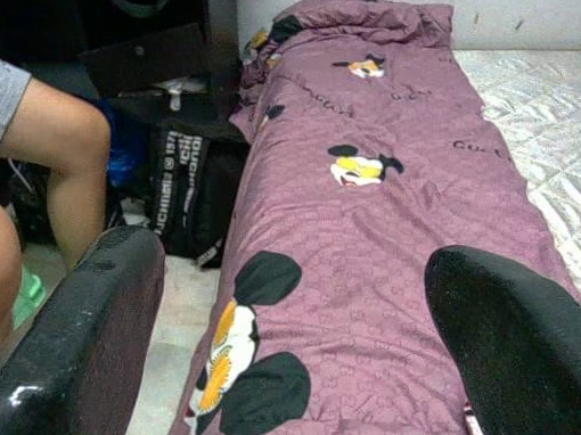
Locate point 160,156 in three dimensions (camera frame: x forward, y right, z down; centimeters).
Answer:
(106.5, -30.3, -14.0)

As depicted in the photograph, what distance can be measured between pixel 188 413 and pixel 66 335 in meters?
0.540

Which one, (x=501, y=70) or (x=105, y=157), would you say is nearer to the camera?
(x=105, y=157)

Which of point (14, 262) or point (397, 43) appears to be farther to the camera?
point (397, 43)

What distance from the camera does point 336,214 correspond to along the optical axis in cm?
65.2

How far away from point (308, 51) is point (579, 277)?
83.2 cm

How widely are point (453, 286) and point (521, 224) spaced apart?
0.607 meters

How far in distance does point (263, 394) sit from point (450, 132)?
618 mm

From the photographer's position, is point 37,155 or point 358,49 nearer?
point 37,155

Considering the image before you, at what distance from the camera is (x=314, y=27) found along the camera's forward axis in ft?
4.053

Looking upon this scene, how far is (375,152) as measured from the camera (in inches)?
31.56

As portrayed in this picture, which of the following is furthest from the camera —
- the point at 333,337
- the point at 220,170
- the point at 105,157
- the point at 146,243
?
the point at 220,170

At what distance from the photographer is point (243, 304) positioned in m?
0.540

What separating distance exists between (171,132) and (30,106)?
0.351 meters

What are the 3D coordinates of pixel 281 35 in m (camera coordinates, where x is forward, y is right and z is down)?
(1.242, -0.025, -0.480)

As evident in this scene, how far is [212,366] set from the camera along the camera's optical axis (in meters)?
0.518

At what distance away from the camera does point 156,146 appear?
1.065m

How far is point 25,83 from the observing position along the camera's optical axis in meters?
0.730

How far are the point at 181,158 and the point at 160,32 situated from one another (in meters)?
0.270

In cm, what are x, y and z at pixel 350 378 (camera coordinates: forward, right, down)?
(43.4, 5.6, 15.2)

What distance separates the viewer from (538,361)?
0.220 ft

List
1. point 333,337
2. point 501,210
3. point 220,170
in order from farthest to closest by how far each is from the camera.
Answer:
point 220,170, point 501,210, point 333,337

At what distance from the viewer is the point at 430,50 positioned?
1.192 metres
